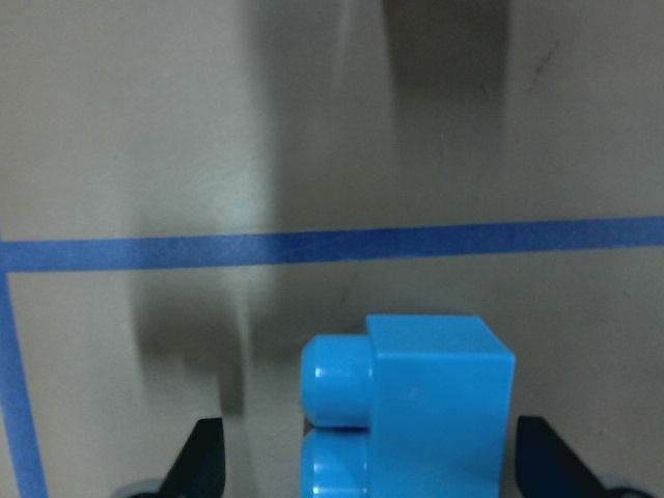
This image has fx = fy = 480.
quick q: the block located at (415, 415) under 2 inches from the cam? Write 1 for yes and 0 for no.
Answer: 0
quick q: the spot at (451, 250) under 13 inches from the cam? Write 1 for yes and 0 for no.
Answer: 1
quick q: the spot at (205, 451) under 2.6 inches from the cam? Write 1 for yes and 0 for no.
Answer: 0
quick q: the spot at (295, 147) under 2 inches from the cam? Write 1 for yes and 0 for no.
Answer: 0
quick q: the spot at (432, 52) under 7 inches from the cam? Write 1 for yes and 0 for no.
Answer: 1
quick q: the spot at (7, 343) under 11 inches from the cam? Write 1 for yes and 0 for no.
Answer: 1
